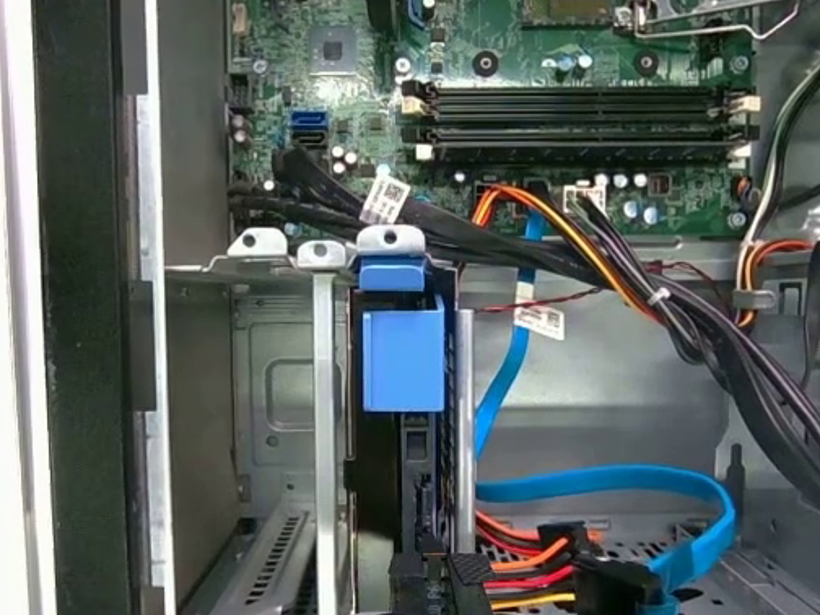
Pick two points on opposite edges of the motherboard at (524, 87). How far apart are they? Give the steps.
True span: about 24.3 cm
Edge pixels: (228, 87), (750, 87)
Apparent span = 750 - 228 = 522 px
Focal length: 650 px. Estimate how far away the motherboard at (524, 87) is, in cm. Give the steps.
Distance from the camera = focal length * true span / apparent span = 650 * 24.3 / 522 = 30.3 cm
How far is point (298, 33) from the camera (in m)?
0.30
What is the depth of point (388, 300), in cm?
16.9
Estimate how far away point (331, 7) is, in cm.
30.1
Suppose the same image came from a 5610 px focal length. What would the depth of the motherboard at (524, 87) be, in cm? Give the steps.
Distance from the camera = focal length * true span / apparent span = 5610 * 24.3 / 522 = 261.2 cm
